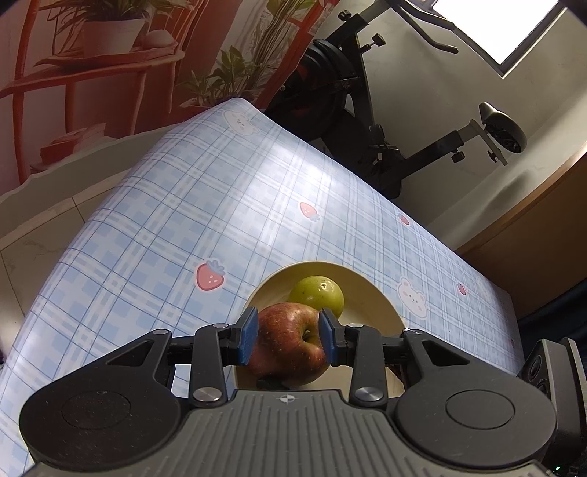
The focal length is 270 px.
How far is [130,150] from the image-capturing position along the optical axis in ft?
2.151

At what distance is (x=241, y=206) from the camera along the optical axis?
28.1 centimetres

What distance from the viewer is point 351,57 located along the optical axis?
0.836 meters

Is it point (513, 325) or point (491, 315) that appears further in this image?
point (513, 325)

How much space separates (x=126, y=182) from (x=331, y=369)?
0.862 feet

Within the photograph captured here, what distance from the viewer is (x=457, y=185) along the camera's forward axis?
109.9cm

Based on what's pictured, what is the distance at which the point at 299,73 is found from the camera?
3.125 ft

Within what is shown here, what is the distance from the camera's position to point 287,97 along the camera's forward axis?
1.036 m

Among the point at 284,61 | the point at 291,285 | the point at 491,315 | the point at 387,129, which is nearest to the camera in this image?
the point at 291,285

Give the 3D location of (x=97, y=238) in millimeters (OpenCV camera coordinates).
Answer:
(-157, -8, 186)

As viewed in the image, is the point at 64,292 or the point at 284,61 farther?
the point at 284,61

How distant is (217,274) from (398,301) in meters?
0.230

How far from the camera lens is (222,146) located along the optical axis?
32.0cm

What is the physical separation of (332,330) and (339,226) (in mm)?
245

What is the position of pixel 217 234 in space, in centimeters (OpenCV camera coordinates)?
(-6.5, -1.3, 24.8)

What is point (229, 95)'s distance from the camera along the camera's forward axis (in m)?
0.779

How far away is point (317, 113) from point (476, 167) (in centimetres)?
76.4

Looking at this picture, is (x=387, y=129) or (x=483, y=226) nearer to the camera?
(x=483, y=226)

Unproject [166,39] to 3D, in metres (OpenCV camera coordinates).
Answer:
(-0.275, -0.471, 0.438)

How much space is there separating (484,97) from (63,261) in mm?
1383

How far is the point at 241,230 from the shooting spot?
264 mm

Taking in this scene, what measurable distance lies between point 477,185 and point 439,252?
86.4cm

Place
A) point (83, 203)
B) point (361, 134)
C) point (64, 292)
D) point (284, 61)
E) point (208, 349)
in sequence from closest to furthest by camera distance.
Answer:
1. point (208, 349)
2. point (64, 292)
3. point (83, 203)
4. point (284, 61)
5. point (361, 134)
